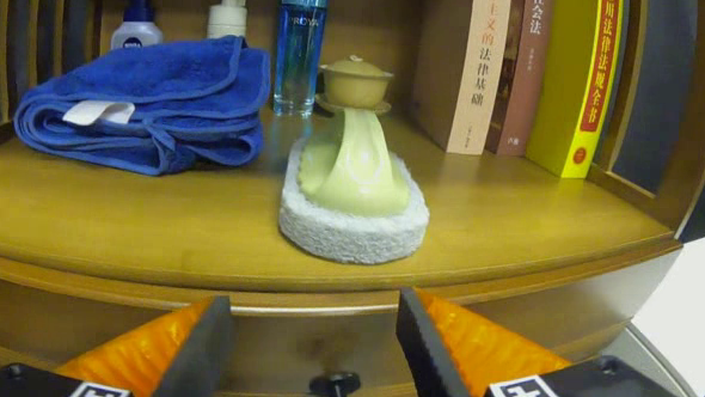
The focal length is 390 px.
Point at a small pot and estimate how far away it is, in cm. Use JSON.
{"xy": [357, 79], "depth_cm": 41.0}
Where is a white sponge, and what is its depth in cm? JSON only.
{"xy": [347, 237], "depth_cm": 17.0}
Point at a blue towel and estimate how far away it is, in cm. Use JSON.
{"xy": [192, 85], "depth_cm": 26.6}
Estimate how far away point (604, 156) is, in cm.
29.8
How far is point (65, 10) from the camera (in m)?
0.33
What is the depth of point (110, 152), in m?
0.25
